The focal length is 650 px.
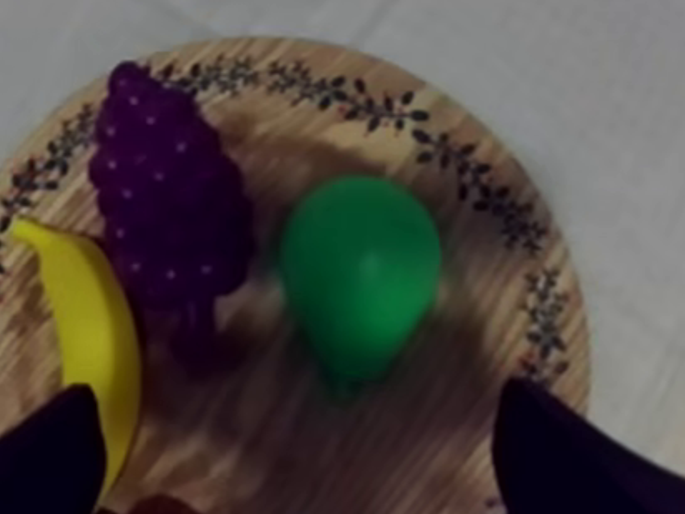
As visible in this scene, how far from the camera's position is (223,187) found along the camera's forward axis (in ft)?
0.83

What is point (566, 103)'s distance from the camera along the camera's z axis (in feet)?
0.98

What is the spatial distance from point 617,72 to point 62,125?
27.9cm

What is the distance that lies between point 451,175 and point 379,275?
0.08 metres

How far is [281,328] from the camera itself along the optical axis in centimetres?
27.9

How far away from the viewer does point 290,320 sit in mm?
280

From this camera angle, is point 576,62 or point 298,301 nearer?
point 298,301

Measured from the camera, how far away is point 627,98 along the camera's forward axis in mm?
302

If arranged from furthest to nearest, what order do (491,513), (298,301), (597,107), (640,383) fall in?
(597,107) > (640,383) > (491,513) > (298,301)

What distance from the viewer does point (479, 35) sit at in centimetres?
30.5

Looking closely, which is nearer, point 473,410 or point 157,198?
point 157,198

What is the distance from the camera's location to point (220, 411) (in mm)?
273

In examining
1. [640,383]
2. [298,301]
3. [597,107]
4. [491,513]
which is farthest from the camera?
[597,107]

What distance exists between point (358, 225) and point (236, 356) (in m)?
0.09

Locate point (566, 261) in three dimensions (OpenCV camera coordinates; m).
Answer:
(0.098, 0.002, 0.273)

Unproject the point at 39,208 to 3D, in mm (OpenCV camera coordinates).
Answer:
(-143, -23, 282)

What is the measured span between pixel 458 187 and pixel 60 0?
232 millimetres

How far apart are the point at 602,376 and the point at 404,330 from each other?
0.11 metres

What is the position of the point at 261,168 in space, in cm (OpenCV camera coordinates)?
(-3.6, -4.0, 28.9)

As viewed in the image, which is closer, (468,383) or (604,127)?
(468,383)

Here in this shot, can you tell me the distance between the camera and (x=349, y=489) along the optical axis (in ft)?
0.88

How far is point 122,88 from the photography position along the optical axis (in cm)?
25.7

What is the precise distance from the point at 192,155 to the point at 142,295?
5.8 cm
